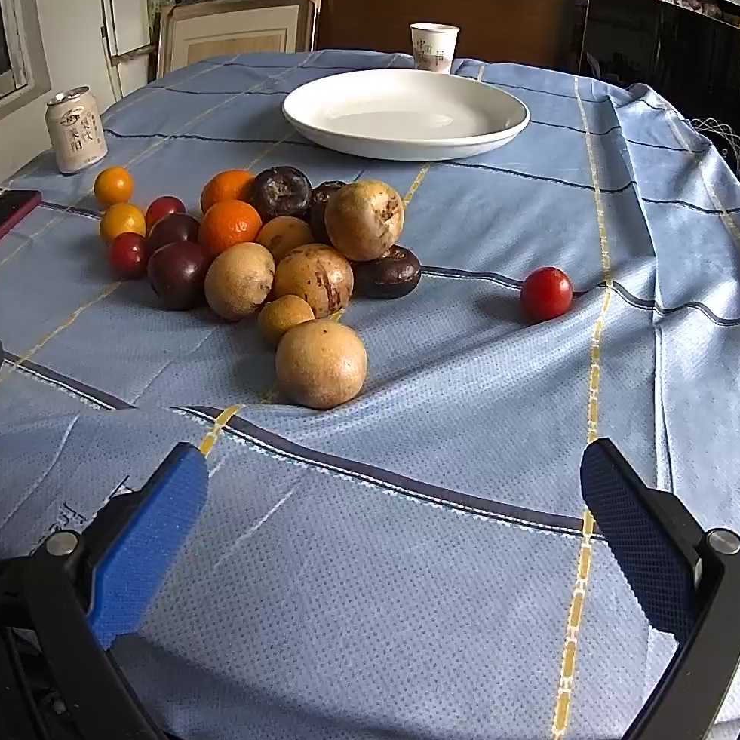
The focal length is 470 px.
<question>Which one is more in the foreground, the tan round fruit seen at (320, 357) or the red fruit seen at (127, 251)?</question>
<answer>tan round fruit</answer>
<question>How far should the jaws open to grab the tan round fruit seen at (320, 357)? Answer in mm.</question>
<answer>40</answer>
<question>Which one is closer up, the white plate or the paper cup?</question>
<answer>white plate</answer>
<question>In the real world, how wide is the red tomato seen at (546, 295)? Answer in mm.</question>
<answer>31</answer>
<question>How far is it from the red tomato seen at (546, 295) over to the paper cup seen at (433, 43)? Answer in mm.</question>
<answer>520</answer>
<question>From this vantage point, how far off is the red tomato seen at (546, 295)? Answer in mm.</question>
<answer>252</answer>
